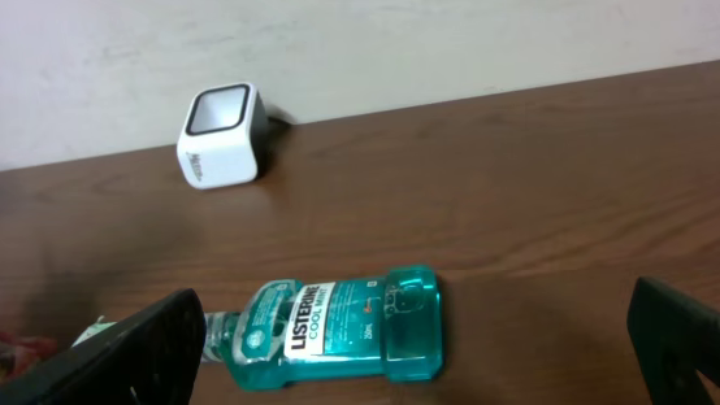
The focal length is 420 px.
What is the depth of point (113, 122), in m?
0.62
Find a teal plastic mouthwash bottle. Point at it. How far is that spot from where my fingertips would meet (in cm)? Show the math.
Where the fingertips would meet: at (406, 324), depth ~ 9.5 cm
Teal plastic mouthwash bottle: at (351, 327), depth ~ 25.1 cm
Ahead = object depth - fingertip depth = 25.1 - 9.5 = 15.6 cm
Right of the fingertips ~ -3.3 cm
Down from the fingertips ~ 6.0 cm
Total distance = sqrt(ahead**2 + right**2 + down**2) = sqrt(15.6**2 + (-3.3)**2 + 6.0**2) = 17.0 cm
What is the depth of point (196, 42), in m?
0.56
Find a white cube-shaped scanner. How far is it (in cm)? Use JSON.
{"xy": [224, 136], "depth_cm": 47.0}
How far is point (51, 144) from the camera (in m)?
0.64
